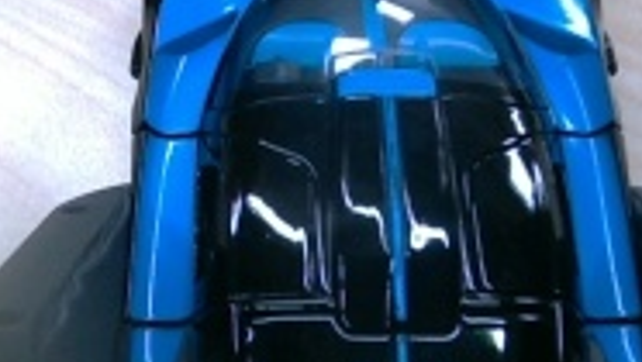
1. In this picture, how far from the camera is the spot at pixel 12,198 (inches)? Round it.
About 5 in
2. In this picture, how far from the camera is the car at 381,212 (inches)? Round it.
About 3 in
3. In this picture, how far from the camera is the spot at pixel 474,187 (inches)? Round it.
About 3 in
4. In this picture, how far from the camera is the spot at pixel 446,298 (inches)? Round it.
About 3 in
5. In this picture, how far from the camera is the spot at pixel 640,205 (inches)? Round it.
About 3 in
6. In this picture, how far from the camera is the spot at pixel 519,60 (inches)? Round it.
About 3 in
